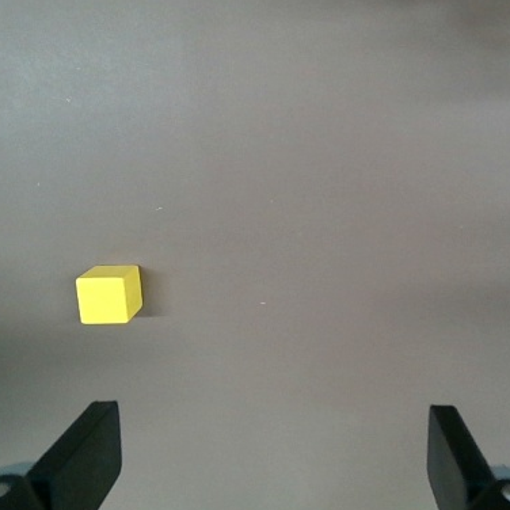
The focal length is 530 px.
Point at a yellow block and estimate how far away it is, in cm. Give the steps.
Pixel: (109, 295)
Edge pixels: (76, 295), (143, 295)
Apparent size = 143 - 76 = 67 px
Physical size ~ 6.7 cm
Depth = focal length * physical size / apparent size = 530 * 6.7 / 67 = 53.0 cm
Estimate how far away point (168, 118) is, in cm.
54.2
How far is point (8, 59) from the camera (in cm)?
53.1
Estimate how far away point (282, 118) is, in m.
0.54
